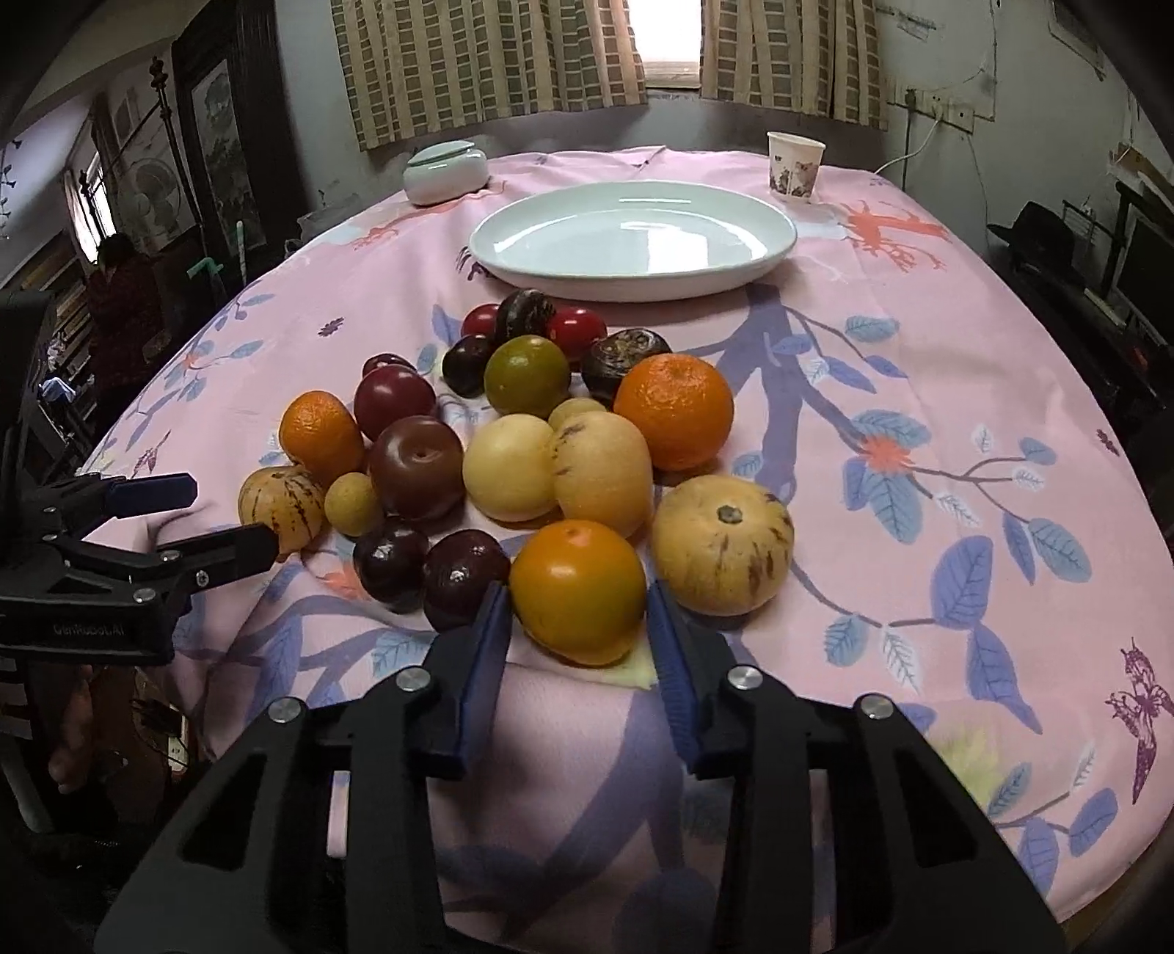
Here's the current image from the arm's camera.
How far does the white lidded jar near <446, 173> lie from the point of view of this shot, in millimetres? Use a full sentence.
The depth of the white lidded jar near <446, 173> is 530 millimetres.
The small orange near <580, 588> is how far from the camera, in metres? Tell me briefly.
The depth of the small orange near <580, 588> is 0.109 metres.
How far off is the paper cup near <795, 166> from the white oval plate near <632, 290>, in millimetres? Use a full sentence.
A straight line from the white oval plate near <632, 290> to the paper cup near <795, 166> would be 364 millimetres long.
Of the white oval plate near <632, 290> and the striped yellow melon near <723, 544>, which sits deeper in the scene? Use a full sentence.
Measured from the camera, the farther of the white oval plate near <632, 290> and the striped yellow melon near <723, 544> is the white oval plate.
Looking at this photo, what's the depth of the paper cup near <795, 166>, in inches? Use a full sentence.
The paper cup near <795, 166> is at a depth of 15.0 inches.
